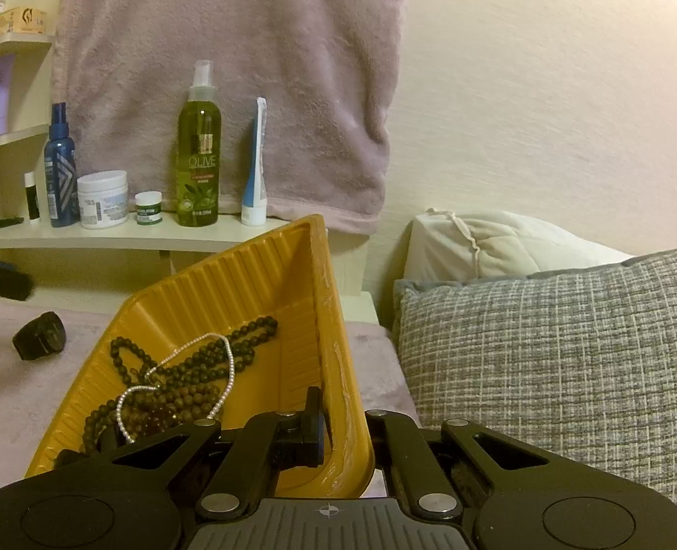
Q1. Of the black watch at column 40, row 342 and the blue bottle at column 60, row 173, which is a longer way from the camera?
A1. The blue bottle

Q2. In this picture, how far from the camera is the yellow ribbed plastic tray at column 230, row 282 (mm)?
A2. 300 millimetres

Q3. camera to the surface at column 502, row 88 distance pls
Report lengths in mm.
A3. 403 millimetres

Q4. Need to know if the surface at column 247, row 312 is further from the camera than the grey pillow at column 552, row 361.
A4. Yes

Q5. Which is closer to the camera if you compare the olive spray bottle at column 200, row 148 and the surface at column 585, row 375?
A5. The surface at column 585, row 375

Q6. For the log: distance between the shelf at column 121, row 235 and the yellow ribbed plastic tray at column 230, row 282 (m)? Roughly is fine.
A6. 0.15 metres

